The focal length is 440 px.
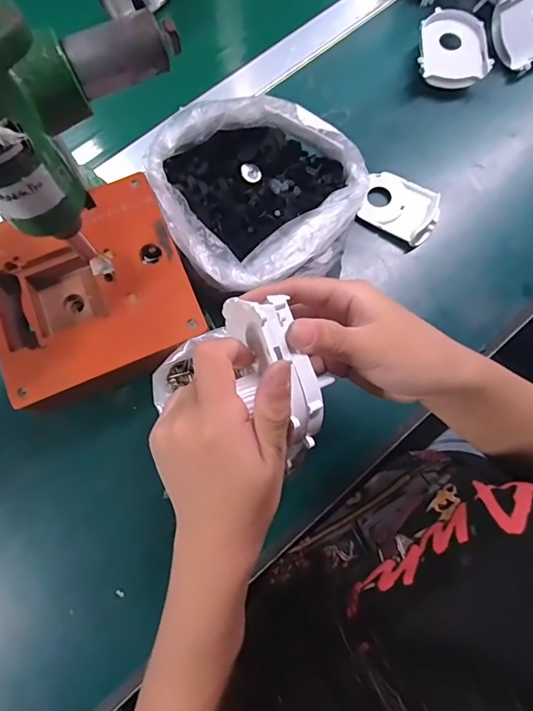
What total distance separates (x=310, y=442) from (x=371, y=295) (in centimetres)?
9.1

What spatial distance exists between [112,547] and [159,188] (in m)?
0.301

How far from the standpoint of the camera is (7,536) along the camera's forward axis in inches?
14.60

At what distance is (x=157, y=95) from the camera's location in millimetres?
985

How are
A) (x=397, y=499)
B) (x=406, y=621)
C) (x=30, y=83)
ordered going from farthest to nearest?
(x=397, y=499) → (x=406, y=621) → (x=30, y=83)

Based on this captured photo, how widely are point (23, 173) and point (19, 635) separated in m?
0.344

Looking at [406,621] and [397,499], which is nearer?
[406,621]

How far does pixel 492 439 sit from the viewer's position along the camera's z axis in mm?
309

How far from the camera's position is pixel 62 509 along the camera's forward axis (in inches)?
14.81

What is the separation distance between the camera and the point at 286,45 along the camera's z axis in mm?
475

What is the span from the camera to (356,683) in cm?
20.9

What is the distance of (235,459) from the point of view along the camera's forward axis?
0.697ft

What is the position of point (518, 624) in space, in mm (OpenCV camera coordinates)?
(112, 119, 202)

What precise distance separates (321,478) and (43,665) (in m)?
0.255

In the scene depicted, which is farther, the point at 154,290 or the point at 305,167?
the point at 305,167

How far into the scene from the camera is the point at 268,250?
1.220ft

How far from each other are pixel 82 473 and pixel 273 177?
0.324 m

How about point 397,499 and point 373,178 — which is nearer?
point 397,499

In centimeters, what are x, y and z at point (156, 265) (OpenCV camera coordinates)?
(-8.5, -7.0, 34.2)

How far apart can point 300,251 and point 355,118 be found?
0.189 meters

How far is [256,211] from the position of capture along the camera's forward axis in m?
0.417

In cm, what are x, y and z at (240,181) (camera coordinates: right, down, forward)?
(-2.5, -16.9, 42.3)

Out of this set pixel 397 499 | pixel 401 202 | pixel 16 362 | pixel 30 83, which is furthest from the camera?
pixel 401 202
